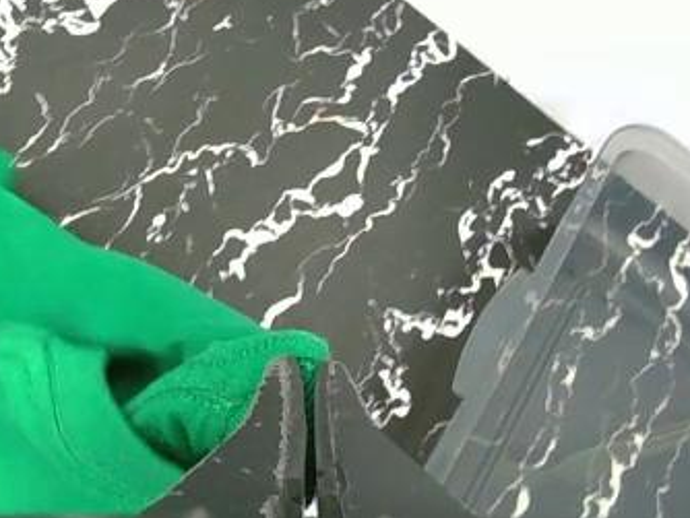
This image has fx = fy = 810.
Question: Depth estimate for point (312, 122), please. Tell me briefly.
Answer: 57.2 cm or so.

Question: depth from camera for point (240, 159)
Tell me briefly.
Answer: Somewhere near 54.1 cm.

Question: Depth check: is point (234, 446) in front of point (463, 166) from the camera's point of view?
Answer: yes

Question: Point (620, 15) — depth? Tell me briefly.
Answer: Roughly 56.0 cm.

